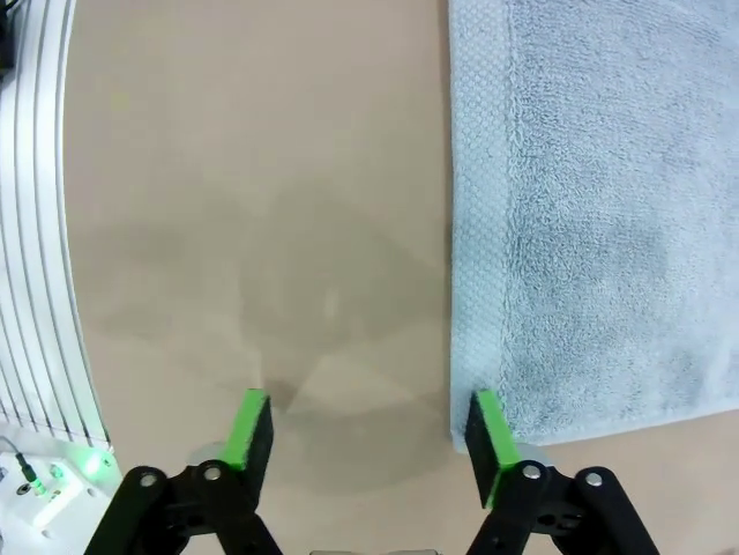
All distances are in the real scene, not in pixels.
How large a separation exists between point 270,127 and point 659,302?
0.158 metres

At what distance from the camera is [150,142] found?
0.424ft

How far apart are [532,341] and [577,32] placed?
11.2 centimetres

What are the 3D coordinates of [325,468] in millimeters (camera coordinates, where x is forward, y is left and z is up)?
(163, 19, -76)

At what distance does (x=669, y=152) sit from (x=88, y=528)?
53.0 centimetres

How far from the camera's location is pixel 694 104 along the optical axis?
115 mm

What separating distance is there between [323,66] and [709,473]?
0.898 feet

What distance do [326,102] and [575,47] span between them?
0.288 ft

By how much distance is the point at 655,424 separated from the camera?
152mm

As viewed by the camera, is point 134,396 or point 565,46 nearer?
point 565,46

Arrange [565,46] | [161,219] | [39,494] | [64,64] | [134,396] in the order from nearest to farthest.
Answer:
1. [565,46]
2. [161,219]
3. [134,396]
4. [64,64]
5. [39,494]

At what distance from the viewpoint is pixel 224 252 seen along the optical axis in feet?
0.457

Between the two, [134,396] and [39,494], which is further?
[39,494]

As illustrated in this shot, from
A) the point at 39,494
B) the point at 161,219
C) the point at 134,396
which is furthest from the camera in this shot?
the point at 39,494

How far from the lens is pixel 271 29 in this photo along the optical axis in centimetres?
11.8

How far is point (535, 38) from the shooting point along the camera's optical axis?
0.115m

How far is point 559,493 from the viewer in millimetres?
87

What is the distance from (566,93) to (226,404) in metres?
0.170

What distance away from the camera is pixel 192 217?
136mm

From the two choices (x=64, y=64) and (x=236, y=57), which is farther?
(x=64, y=64)

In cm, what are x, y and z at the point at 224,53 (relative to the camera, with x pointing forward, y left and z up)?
(12.1, 5.0, 7.9)

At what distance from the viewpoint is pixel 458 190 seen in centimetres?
13.0

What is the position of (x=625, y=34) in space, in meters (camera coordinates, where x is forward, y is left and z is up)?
(0.111, -0.091, 0.091)
